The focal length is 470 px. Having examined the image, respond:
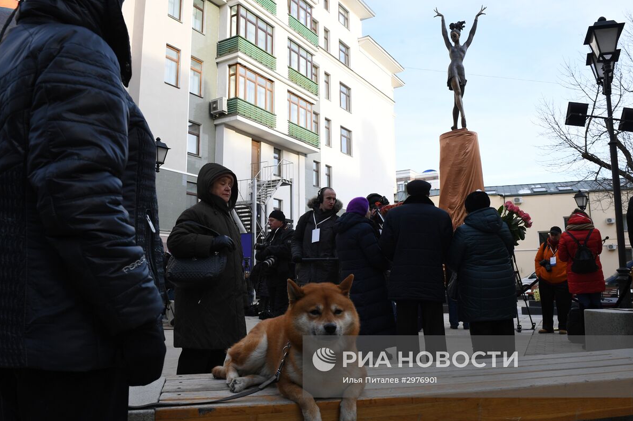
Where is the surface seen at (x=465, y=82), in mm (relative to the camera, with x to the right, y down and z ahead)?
(4229, -3641, 13481)

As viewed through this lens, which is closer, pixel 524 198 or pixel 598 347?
pixel 598 347

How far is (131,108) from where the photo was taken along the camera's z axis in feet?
6.14

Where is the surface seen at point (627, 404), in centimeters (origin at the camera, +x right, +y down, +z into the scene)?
(168, 105, 262)

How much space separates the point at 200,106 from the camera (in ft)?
81.5

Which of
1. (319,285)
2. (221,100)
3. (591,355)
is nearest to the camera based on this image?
(319,285)

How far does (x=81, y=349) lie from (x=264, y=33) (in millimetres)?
28918

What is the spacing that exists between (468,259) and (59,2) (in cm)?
503

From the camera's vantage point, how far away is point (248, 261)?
58.3ft

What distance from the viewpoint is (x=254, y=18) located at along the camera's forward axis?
90.0 feet

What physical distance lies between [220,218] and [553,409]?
2.73 metres

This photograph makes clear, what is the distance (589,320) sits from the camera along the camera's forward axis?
685 centimetres

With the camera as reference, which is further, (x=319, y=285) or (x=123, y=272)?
(x=319, y=285)

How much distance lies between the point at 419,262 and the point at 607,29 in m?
6.86

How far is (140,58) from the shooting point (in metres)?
21.4

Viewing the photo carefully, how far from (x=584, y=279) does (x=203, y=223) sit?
288 inches

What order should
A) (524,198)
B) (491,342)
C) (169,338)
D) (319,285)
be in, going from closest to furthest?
(319,285), (491,342), (169,338), (524,198)

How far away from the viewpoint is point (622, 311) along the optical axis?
6173mm

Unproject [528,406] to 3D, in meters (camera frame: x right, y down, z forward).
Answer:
(1.07, 0.99, 2.43)

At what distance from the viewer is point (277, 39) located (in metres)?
28.9

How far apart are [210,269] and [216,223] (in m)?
0.45

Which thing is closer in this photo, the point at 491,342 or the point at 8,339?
the point at 8,339

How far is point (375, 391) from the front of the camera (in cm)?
235
